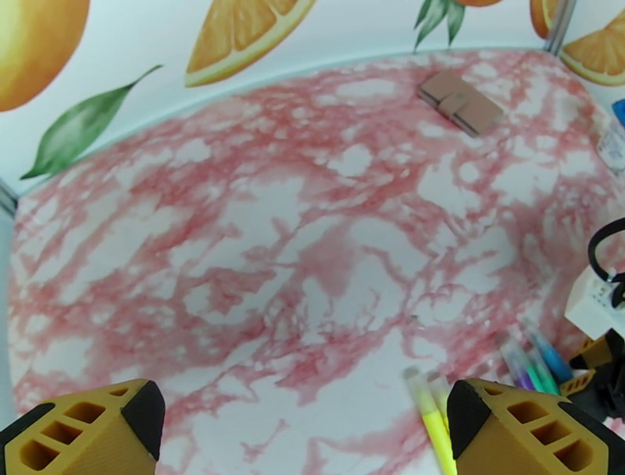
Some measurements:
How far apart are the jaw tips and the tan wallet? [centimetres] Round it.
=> 41 centimetres
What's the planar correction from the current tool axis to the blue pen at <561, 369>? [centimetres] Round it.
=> 24 centimetres right, 13 centimetres down
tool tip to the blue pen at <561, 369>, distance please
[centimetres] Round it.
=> 29 centimetres
